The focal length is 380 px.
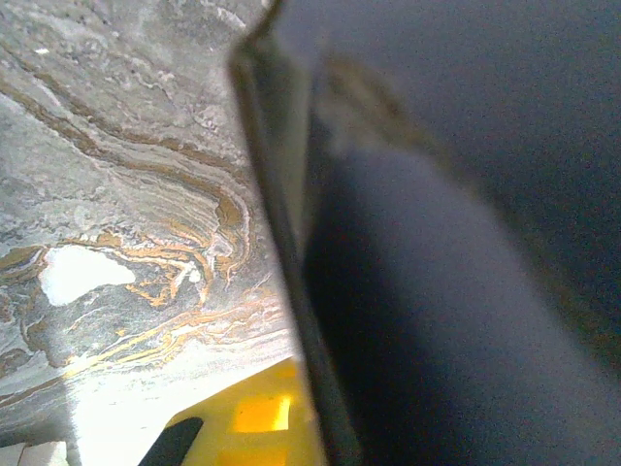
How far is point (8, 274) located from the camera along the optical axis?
9.2 centimetres

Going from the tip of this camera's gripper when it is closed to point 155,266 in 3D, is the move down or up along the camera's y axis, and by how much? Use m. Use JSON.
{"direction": "up", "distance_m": 0.026}

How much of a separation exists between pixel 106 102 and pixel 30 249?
0.041 metres

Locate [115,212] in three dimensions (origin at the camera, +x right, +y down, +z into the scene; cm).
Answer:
(-5.0, -0.5, 9.5)

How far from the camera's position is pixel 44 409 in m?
0.118

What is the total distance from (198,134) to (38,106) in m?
0.032

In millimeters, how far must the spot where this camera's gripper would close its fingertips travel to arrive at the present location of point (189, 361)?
61

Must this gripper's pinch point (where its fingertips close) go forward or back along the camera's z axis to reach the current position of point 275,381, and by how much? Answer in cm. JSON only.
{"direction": "back", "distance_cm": 1.7}

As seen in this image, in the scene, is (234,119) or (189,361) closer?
(234,119)

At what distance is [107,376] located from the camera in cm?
12.1

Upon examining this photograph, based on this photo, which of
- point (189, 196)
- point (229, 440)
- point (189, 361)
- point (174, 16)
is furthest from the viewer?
point (189, 361)

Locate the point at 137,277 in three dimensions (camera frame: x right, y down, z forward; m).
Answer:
(-0.050, 0.012, 0.106)

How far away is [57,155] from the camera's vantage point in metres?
0.083

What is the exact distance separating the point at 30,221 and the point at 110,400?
0.071 metres

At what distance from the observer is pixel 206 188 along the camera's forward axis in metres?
0.101

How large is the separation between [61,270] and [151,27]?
0.208 ft

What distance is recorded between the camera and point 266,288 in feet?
0.422

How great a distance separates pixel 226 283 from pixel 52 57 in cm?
7.3

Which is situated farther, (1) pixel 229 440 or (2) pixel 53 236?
(2) pixel 53 236

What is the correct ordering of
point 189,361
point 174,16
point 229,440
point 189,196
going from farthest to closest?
point 189,361 > point 189,196 > point 174,16 > point 229,440

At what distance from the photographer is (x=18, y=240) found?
0.089 meters

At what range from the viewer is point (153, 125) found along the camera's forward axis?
87mm

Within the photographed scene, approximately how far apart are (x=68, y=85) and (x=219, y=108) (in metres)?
0.031

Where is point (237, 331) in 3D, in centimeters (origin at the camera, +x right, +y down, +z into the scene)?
(-2.7, 3.4, 13.4)

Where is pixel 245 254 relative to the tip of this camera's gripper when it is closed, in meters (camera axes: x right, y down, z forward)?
(-0.023, -0.028, 0.024)

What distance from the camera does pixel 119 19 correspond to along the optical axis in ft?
0.245

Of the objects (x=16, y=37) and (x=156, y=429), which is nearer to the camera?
(x=16, y=37)
